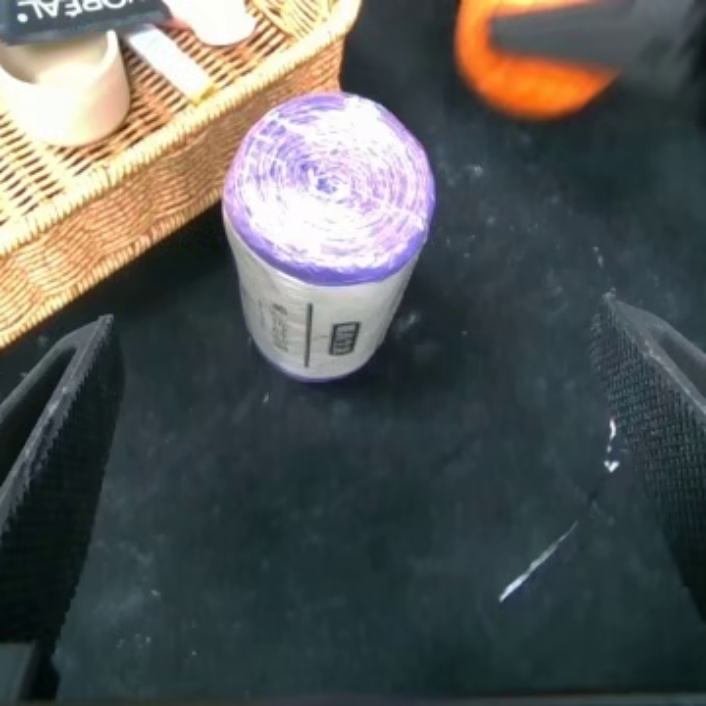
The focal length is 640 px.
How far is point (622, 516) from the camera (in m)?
0.277
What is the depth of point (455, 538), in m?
0.269
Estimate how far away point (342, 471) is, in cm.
27.5
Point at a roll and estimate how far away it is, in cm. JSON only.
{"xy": [328, 197], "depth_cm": 18.4}
